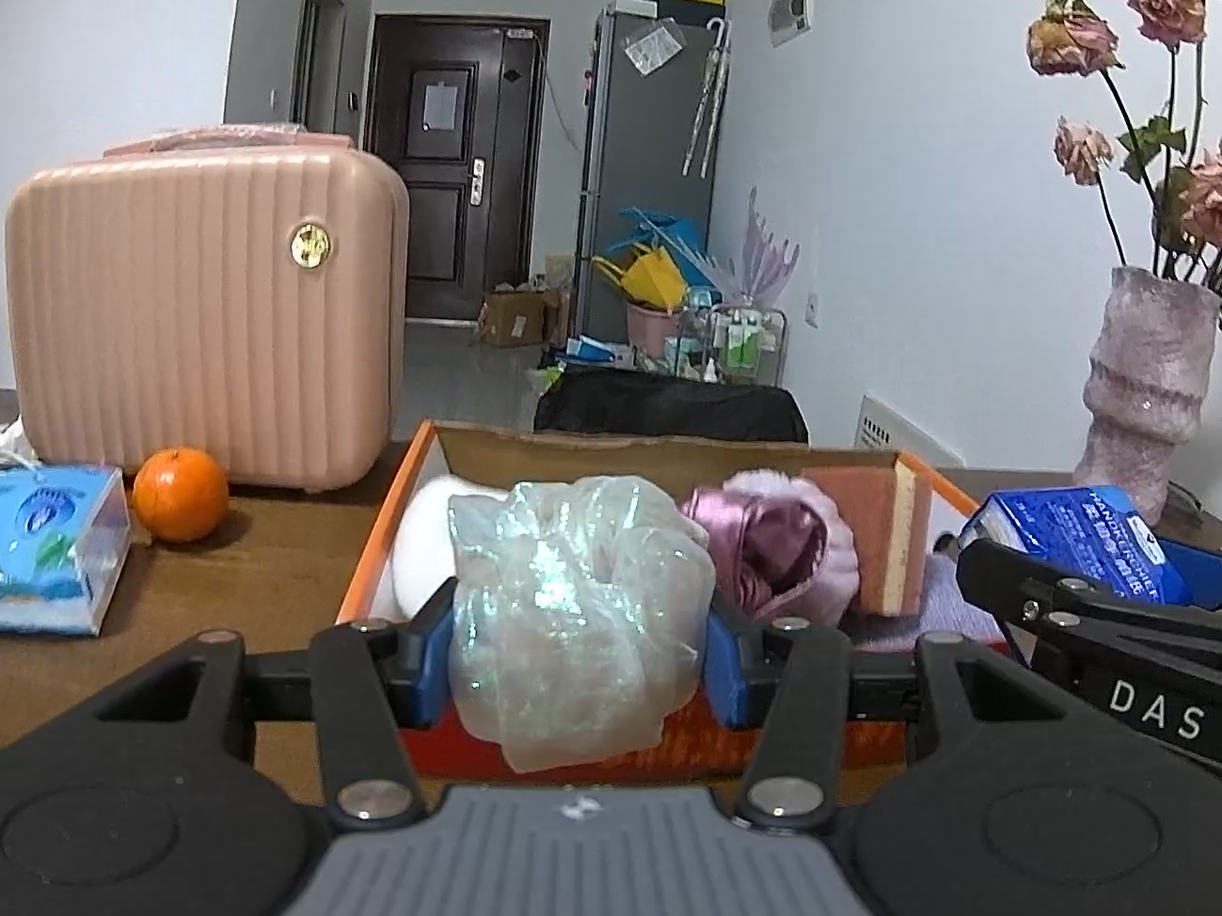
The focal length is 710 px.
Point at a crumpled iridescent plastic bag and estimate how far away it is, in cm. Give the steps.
Location: (578, 611)
Edges: (454, 626), (705, 622)
Apparent size = sqrt((705 - 454)^2 + (626 - 622)^2) = 251 px
Actual size: about 4.4 cm
Depth = focal length * actual size / apparent size = 710 * 4.4 / 251 = 12.4 cm
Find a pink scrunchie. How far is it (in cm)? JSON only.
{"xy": [763, 556], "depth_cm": 27.1}
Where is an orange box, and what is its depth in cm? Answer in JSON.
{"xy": [381, 545], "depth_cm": 27.7}
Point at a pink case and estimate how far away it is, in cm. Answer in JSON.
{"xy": [203, 319], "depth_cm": 40.3}
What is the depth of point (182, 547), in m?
0.38
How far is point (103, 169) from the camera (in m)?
0.36
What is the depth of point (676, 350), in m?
2.35
